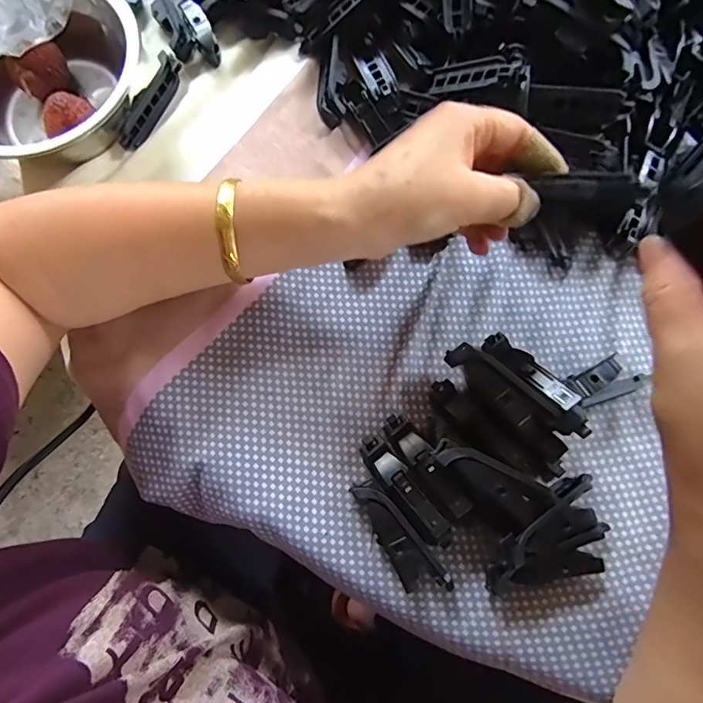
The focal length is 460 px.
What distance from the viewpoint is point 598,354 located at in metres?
0.302

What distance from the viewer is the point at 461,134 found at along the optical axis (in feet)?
0.759

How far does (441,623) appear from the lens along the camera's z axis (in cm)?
25.6

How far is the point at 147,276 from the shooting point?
252mm

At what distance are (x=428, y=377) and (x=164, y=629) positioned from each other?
0.720ft

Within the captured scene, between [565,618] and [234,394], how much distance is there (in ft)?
0.750

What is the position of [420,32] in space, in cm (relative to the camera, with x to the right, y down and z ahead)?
(4.5, -21.1, 32.3)

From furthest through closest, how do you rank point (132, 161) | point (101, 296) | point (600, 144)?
point (132, 161) → point (600, 144) → point (101, 296)

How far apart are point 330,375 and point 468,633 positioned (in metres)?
0.166

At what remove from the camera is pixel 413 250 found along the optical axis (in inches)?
12.30

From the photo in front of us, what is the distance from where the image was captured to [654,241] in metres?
0.210

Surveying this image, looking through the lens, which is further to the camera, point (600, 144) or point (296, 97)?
point (296, 97)

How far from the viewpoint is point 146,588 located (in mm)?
272

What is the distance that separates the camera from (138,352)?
11.07 inches

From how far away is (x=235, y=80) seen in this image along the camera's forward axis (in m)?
0.338

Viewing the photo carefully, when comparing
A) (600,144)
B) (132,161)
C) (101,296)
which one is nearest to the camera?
(101,296)

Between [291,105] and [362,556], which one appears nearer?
[362,556]

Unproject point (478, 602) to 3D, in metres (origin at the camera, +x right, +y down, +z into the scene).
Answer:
(0.071, 0.143, 0.260)

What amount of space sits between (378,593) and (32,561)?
18.9 cm

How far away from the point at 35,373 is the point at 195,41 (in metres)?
0.256

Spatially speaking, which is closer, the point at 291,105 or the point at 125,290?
the point at 125,290

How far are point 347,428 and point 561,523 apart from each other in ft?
0.422

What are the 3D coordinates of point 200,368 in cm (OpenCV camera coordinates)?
(-9.4, 1.1, 28.0)
